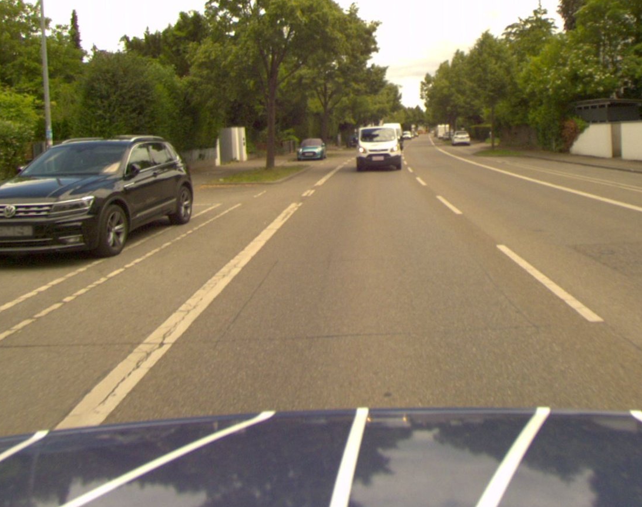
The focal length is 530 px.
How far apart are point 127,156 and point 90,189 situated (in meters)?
0.87

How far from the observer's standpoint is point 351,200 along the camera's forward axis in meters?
13.8

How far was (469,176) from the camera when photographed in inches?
758

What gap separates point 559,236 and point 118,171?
6.76 metres

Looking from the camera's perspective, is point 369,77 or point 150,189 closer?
point 150,189

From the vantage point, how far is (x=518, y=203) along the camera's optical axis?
11.9 metres

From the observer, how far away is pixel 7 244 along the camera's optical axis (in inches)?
268

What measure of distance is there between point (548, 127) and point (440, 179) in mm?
15145

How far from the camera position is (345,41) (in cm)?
1866

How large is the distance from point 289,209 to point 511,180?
27.4ft

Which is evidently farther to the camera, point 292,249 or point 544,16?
point 544,16

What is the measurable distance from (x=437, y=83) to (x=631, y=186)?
51.1 metres

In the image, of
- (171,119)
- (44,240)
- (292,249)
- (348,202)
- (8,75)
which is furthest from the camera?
(8,75)

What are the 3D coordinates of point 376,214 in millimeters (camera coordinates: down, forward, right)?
(-833, 11286, 1192)

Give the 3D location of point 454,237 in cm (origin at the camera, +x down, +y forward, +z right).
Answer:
(-26, 847, 214)

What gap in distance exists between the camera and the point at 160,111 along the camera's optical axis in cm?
1932

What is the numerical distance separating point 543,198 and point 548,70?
1828 cm

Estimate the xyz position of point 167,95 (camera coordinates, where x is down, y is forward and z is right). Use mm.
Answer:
(-6097, 20467, -5936)

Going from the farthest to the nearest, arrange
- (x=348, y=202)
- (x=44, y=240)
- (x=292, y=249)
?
(x=348, y=202), (x=292, y=249), (x=44, y=240)

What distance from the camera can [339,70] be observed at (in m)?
38.3

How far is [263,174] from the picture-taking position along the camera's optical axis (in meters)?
22.2

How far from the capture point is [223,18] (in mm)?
20567

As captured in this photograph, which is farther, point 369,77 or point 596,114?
point 369,77
